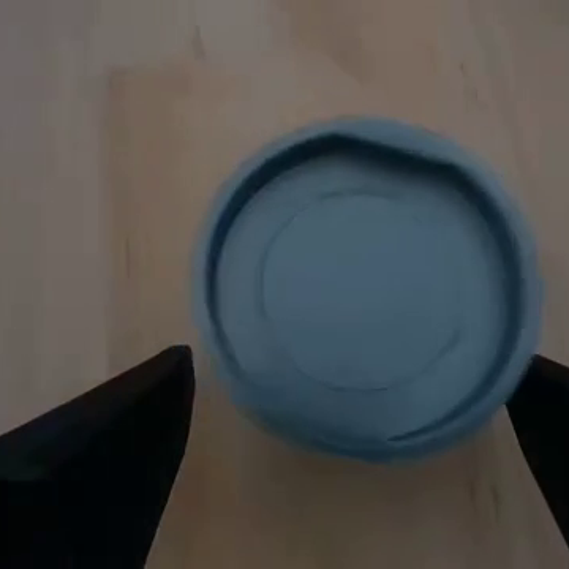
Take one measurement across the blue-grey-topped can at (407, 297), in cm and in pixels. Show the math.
Real size ~ 6.0 cm
Opposite edges: (199, 245), (538, 330)
Size in the image = sqrt((538 - 199)**2 + (330 - 245)**2) = 349 px
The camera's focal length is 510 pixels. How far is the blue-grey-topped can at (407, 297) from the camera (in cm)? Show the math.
Distance from the camera = focal length * real size / size in the image = 510 * 6.0 / 349 = 8.8 cm
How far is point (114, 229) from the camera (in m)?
0.126
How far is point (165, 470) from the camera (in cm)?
8.8
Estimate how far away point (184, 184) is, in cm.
13.0
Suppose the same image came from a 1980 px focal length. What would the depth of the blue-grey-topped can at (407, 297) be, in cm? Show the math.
Distance from the camera = focal length * real size / size in the image = 1980 * 6.0 / 349 = 34.0 cm
